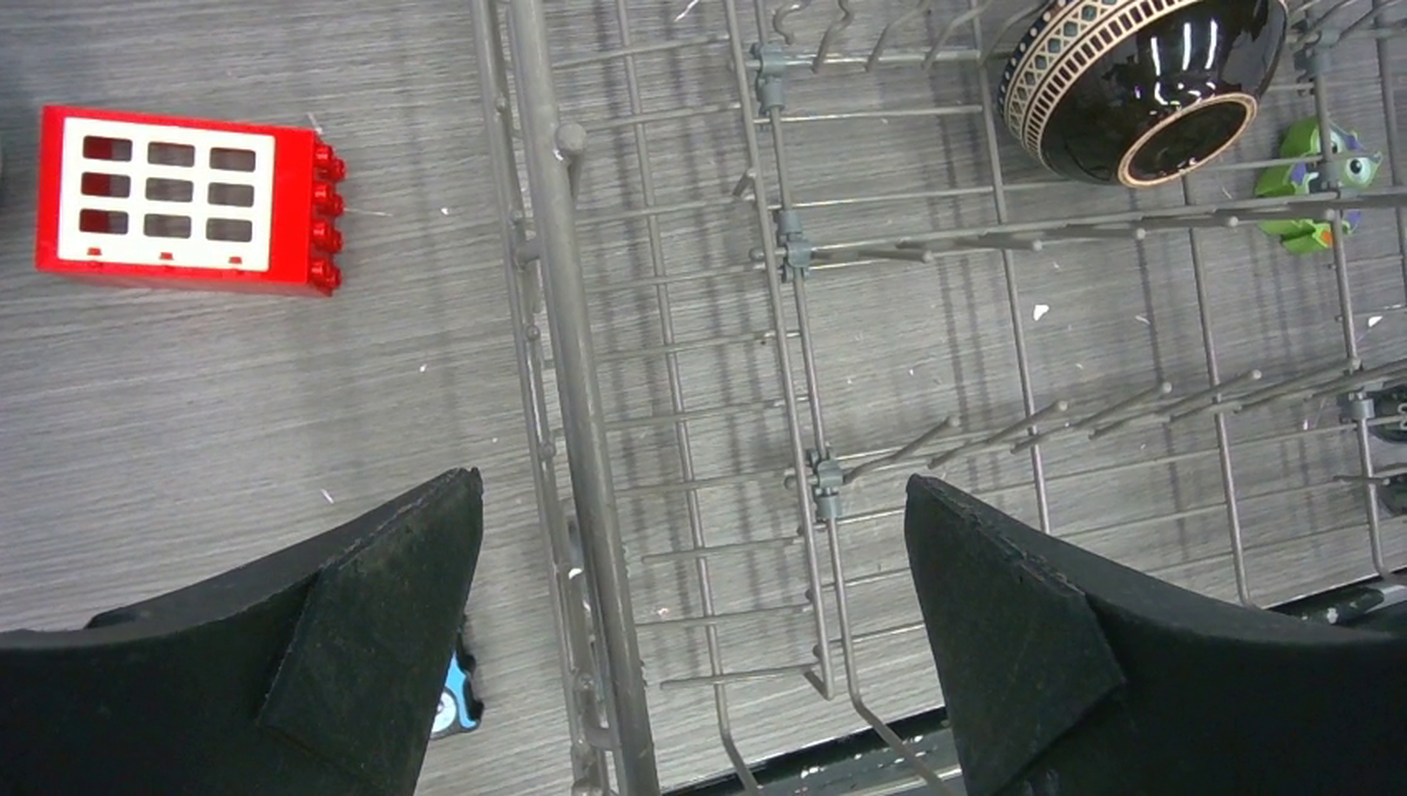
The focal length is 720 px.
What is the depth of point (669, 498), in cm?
34.4
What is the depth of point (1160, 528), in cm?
39.5
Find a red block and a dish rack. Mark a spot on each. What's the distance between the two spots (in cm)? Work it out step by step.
Red block: at (188, 203), depth ≈ 27.7 cm
Dish rack: at (803, 261), depth ≈ 32.1 cm
Offset across the image ≈ 24.7 cm
Depth offset = 32.1 − 27.7 = 4.4 cm
Straight-line distance = √(offset across the image² + depth offset²) = √(24.7² + 4.4²) = 25.1 cm
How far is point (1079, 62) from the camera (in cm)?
28.8
